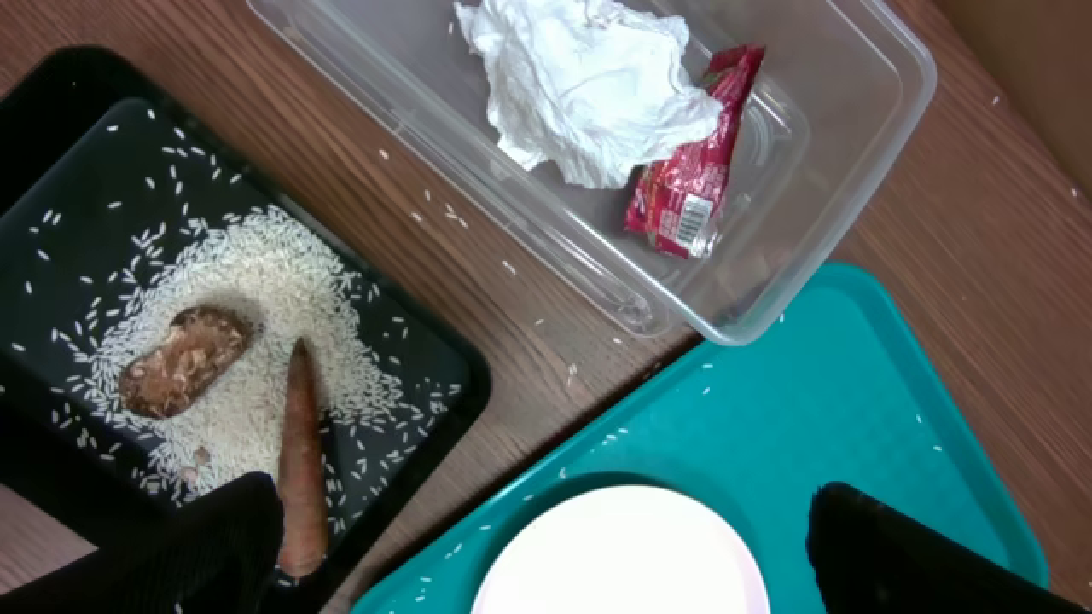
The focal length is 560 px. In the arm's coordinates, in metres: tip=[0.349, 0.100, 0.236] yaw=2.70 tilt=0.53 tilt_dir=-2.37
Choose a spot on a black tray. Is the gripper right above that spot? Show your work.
Black tray: at (77, 164)
Where the gripper would land: (465, 379)
Offset right in the image: about -0.206 m
Offset up in the image: about 0.116 m
Image right, in the arm's axes = (cos(yaw), sin(yaw)) = (cos(2.70), sin(2.70)) = (-0.904, 0.427)
Image up, in the arm's axes = (-sin(yaw), cos(yaw)) = (-0.427, -0.904)
Move = offset right * image right + offset up * image up = -0.206 * (-0.904, 0.427) + 0.116 * (-0.427, -0.904) = (0.137, -0.193) m
Goal = tip + move = (0.349, 0.100) + (0.137, -0.193) = (0.486, -0.093) m
Distance to move = sqrt(0.137^2 + (-0.193)^2) = 0.237 m
Lined up (within 0.02 m)? 0.237 >= 0.02, so no
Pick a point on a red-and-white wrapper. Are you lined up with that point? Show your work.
Red-and-white wrapper: at (676, 198)
Where the gripper would land: (465, 379)
Offset right in the image: about 0.123 m
Offset up in the image: about 0.109 m
Image right, in the arm's axes = (cos(yaw), sin(yaw)) = (cos(2.70), sin(2.70)) = (-0.904, 0.427)
Image up, in the arm's axes = (-sin(yaw), cos(yaw)) = (-0.427, -0.904)
Move = offset right * image right + offset up * image up = 0.123 * (-0.904, 0.427) + 0.109 * (-0.427, -0.904) = (-0.158, -0.046) m
Goal = tip + move = (0.349, 0.100) + (-0.158, -0.046) = (0.191, 0.054) m
Distance to move = sqrt((-0.158)^2 + (-0.046)^2) = 0.165 m
Lined up (within 0.02 m)? 0.165 >= 0.02, so no
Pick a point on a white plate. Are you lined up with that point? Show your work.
White plate: at (632, 551)
Where the gripper would land: (465, 379)
Offset right in the image: about 0.103 m
Offset up in the image: about -0.106 m
Image right, in the arm's axes = (cos(yaw), sin(yaw)) = (cos(2.70), sin(2.70)) = (-0.904, 0.427)
Image up, in the arm's axes = (-sin(yaw), cos(yaw)) = (-0.427, -0.904)
Move = offset right * image right + offset up * image up = 0.103 * (-0.904, 0.427) + (-0.106) * (-0.427, -0.904) = (-0.048, 0.140) m
Goal = tip + move = (0.349, 0.100) + (-0.048, 0.140) = (0.301, 0.240) m
Distance to move = sqrt((-0.048)^2 + 0.140^2) = 0.148 m
Lined up (within 0.02 m)? 0.148 >= 0.02, so no
